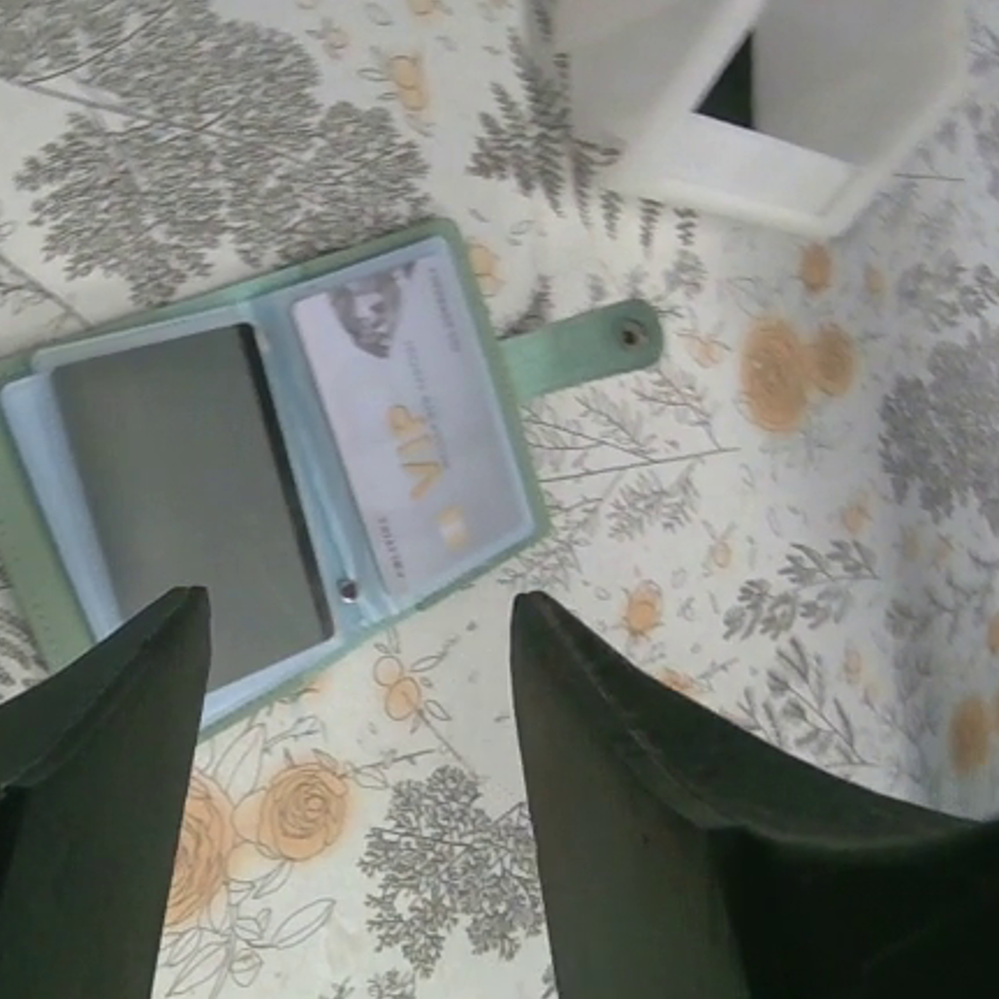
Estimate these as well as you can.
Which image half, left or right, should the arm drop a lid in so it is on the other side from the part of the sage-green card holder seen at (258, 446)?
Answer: right
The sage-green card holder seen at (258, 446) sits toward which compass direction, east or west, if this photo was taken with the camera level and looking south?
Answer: east
